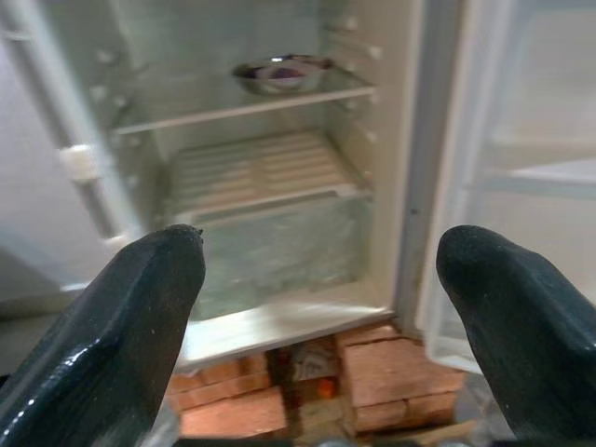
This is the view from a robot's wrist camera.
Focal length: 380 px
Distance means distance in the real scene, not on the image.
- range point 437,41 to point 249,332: 56.8 cm
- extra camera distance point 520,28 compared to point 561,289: 25.6 cm
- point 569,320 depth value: 6.1 cm
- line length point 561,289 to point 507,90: 38.4 cm
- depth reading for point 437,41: 39.7 cm
